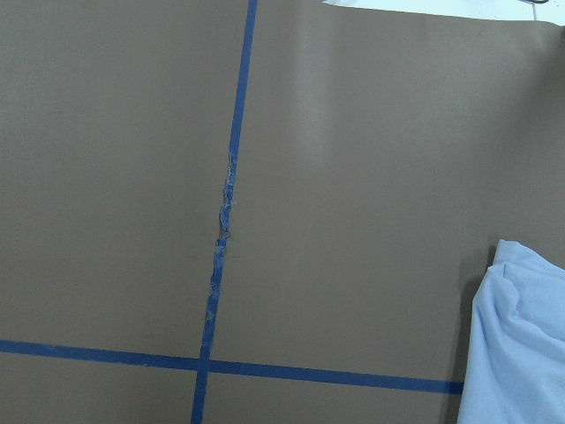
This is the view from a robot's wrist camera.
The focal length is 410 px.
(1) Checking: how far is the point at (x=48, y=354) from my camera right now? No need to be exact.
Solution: 35 cm
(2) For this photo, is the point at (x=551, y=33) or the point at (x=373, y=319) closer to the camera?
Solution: the point at (x=373, y=319)
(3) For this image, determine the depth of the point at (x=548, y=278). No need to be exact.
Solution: 37 cm
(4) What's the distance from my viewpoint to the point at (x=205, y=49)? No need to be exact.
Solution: 45 cm
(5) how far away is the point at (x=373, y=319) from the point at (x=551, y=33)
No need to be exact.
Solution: 39 cm
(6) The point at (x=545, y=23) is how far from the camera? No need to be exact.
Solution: 47 cm
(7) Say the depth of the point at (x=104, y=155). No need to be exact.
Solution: 41 cm
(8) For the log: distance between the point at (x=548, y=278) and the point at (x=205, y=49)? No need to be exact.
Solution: 41 cm
